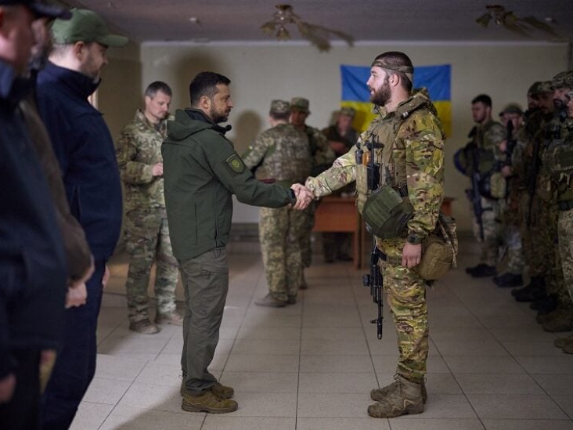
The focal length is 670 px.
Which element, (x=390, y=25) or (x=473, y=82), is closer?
(x=390, y=25)

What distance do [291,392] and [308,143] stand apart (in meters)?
2.81

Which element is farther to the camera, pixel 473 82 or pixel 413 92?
pixel 473 82

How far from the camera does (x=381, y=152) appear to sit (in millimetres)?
3184

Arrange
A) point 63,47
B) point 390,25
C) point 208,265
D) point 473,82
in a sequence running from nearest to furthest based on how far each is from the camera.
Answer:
point 63,47 → point 208,265 → point 390,25 → point 473,82

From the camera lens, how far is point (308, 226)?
6.09 meters

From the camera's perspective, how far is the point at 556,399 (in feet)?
11.2

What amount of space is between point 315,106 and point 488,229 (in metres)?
2.94

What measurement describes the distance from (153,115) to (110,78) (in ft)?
9.71

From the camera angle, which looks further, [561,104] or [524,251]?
[524,251]

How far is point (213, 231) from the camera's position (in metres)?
3.13

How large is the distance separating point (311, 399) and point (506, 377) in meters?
1.14

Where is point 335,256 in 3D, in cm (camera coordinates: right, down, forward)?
(57, 48, 778)

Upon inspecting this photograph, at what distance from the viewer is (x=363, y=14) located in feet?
21.3

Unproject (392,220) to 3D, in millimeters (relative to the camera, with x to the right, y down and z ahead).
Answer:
(479, 25, 3028)

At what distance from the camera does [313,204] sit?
249 inches

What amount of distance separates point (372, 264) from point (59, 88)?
178 cm

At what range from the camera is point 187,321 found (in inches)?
130

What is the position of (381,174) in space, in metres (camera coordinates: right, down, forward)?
(0.45, -0.19, 3.20)

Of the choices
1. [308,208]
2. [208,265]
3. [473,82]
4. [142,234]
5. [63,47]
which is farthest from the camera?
[473,82]

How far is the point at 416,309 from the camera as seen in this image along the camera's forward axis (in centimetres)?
319

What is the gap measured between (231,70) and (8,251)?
7378mm

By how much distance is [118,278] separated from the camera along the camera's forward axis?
258 inches
